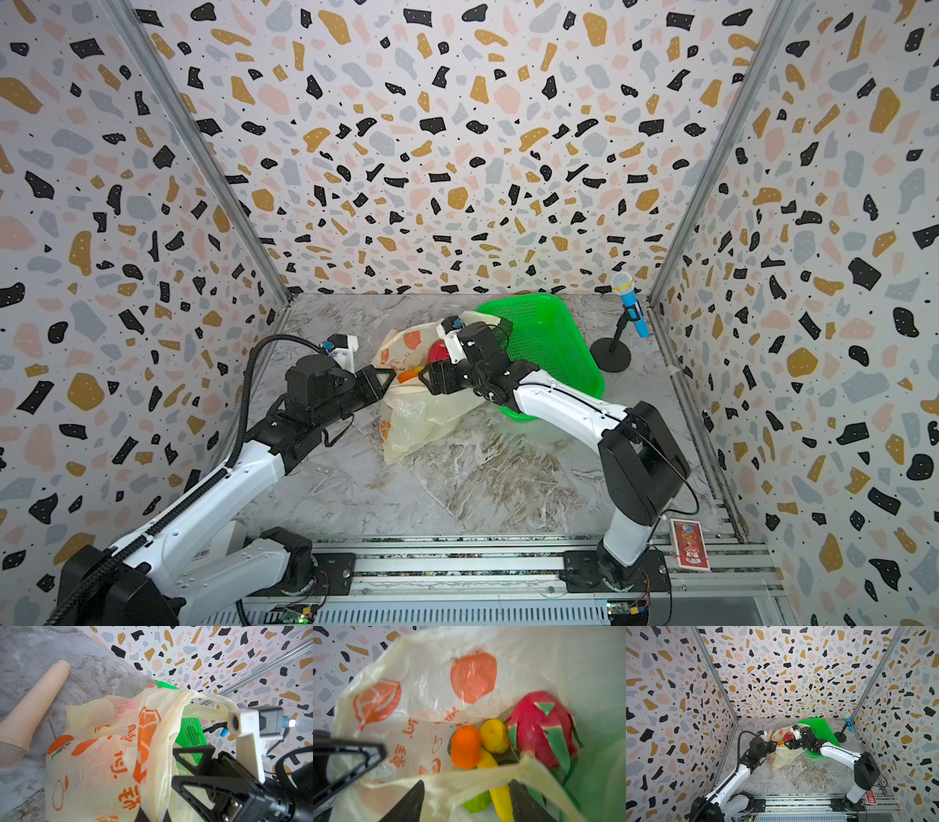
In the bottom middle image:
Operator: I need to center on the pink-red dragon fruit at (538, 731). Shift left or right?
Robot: I'm going with right.
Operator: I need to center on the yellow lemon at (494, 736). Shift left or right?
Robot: I'm going with right.
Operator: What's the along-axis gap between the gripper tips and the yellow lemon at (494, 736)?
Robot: Around 11.7 cm forward.
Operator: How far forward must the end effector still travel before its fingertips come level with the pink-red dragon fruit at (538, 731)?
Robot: 7.1 cm ahead.
